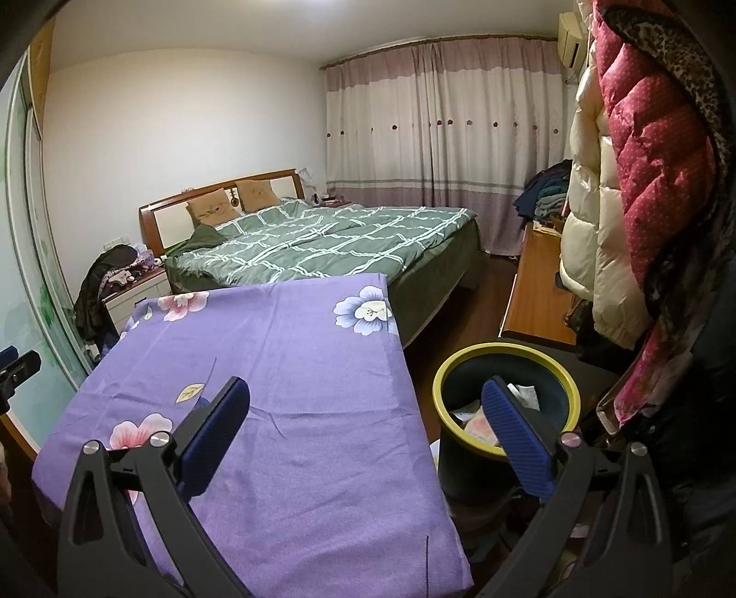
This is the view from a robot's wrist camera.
Input: How much further away from here is the spot at pixel (304, 88) than the spot at pixel (207, 336)? Give it in inches. Roughly is fine.
Output: Roughly 94 in
Input: Estimate, in the real 3D scene, the distance from the spot at pixel (261, 130) to the wooden desk at pixel (538, 290). Give it in inches. Roughly is fine.
Output: Roughly 123 in
Input: Which has the lower depth value, the spot at pixel (387, 325) or the wooden desk at pixel (538, 290)?
Output: The spot at pixel (387, 325)
Input: Which object has the greater depth, the spot at pixel (593, 215) or the spot at pixel (594, 382)?
Output: The spot at pixel (594, 382)
Input: Camera-to-spot at pixel (261, 130) range? Give it in inches. Roughly is fine.
Output: Roughly 103 in
